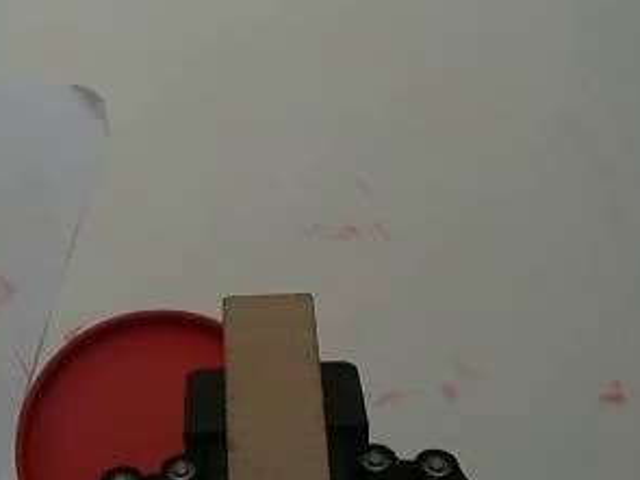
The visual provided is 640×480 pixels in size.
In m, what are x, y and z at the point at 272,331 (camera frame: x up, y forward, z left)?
(-0.016, 0.158, 0.009)

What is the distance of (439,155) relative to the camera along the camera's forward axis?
26.6cm

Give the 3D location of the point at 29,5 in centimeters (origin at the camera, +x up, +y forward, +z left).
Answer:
(7.9, 27.8, 9.9)

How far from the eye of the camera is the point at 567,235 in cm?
25.8

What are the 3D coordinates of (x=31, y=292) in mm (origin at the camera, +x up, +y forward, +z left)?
(-14, 224, 77)

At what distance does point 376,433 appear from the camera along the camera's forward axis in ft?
0.721

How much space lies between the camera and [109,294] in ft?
0.749

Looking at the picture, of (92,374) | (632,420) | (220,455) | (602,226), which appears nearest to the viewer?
(220,455)

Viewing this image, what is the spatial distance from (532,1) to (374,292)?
0.131 metres

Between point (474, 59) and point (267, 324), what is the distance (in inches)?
6.32

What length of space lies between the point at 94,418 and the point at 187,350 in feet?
0.090

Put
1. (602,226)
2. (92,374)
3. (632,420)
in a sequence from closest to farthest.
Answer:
1. (92,374)
2. (632,420)
3. (602,226)

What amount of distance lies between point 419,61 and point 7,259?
0.146 metres

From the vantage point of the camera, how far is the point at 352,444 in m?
0.153

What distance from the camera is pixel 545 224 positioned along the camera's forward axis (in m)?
0.259

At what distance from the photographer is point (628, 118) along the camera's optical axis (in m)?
0.282

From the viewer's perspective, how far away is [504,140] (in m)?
0.272

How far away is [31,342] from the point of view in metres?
0.217

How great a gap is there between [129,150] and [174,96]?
25 mm

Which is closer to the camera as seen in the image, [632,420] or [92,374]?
[92,374]

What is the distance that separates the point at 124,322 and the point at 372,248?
7.6 centimetres

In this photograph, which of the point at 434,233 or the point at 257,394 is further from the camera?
the point at 434,233

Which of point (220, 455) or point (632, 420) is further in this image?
point (632, 420)
